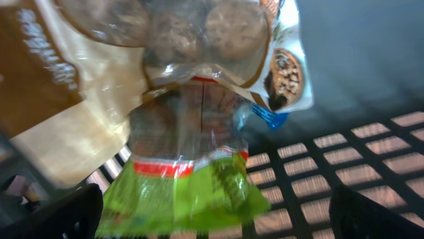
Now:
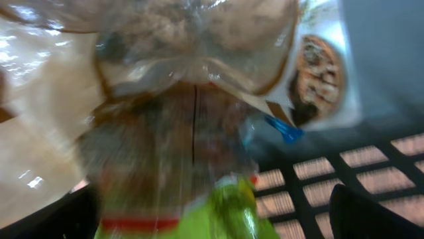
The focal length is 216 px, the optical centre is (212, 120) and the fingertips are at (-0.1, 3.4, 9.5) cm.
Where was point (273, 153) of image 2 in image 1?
[261, 141]
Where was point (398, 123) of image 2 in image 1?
[357, 115]
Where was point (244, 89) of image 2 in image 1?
[235, 84]
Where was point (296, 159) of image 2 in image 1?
[279, 145]
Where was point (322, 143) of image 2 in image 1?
[300, 131]
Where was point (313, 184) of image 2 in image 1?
[291, 161]
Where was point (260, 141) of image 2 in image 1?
[251, 130]
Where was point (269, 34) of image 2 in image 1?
[251, 48]
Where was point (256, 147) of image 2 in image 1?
[248, 135]
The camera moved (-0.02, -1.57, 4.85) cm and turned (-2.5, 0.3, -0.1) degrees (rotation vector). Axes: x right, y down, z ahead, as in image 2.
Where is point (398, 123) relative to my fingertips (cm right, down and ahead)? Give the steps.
In image 1: (357, 115)
Lens distortion: small
With the camera's turn undone = (357, 115) rotated by (2.5, -0.3, 0.1) degrees = (356, 106)
Shift in x = 356 - 398 = -42 px
Pixels from centre = 356 - 212 = 144 px
Depth = (focal length · move right - pixels from centre · move ahead) / shift = (216 · (-0.02) - 144 · 4.85) / (-42) = (-4.32 - 698.4) / (-42) = -702.72 / (-42) = 16.7 cm
Right of the camera ≈ 14.6 cm
Down from the camera ≈ 0.3 cm
From the fingertips = (right, down, depth) - fingertips = (14.6, 0.3, 16.7) - (-0.1, 3.4, 9.5) = (14.7, -3.1, 7.2) cm
Would closing now pinch that exact spot? no
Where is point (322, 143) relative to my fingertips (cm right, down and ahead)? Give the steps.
In image 1: (300, 131)
Lens distortion: small, but the point shifts too little to triangulate reliably
Depth by eye ≈ 16.8 cm
Right of the camera = (x - centre x) · depth / focal length = (322 - 212) · 16.8 / 216 = 8.6 cm
Down from the camera = (y - centre y) · depth / focal length = (143 - 120) · 16.8 / 216 = 1.8 cm
From the fingertips = (right, down, depth) - fingertips = (8.6, 1.8, 16.8) - (-0.1, 3.4, 9.5) = (8.7, -1.6, 7.3) cm
Would closing now pinch that exact spot? no
